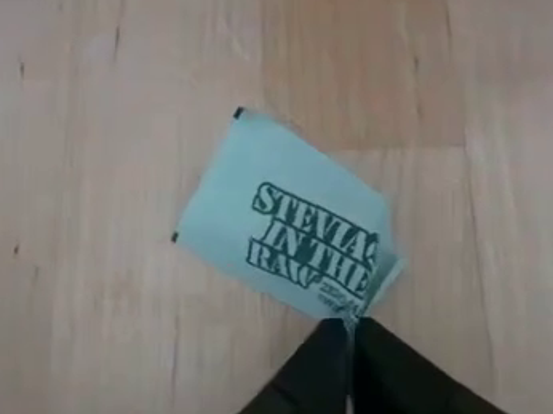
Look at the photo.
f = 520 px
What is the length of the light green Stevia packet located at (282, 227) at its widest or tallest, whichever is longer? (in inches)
1.8 inches
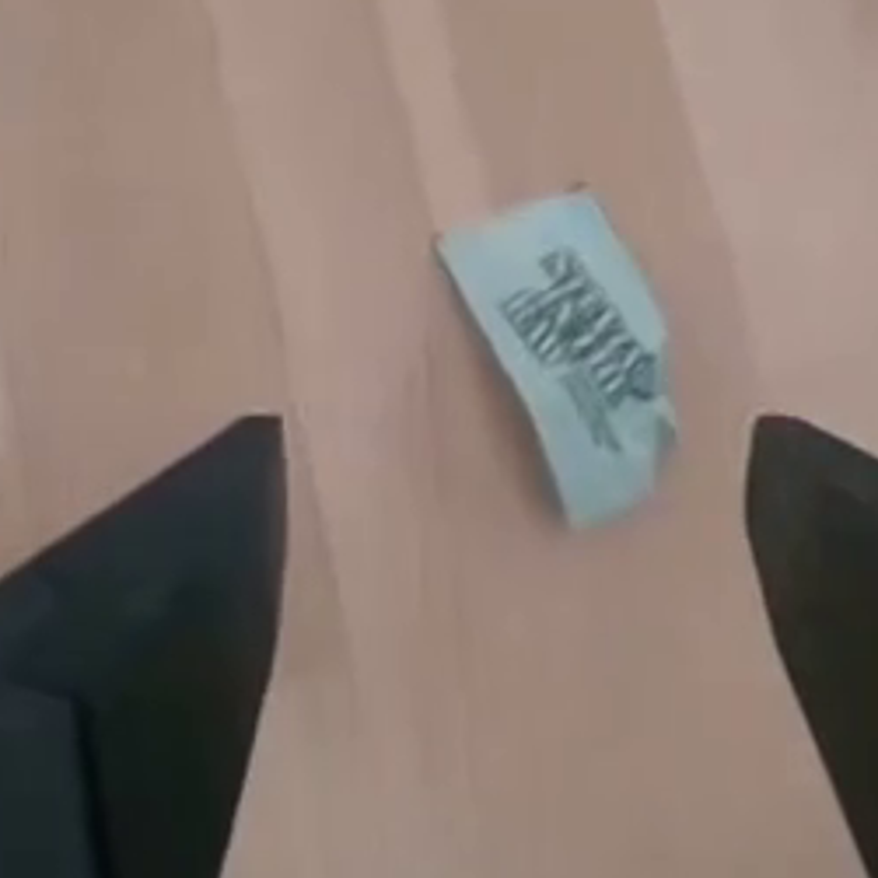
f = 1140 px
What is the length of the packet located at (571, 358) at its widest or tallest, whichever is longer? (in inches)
2.3 inches
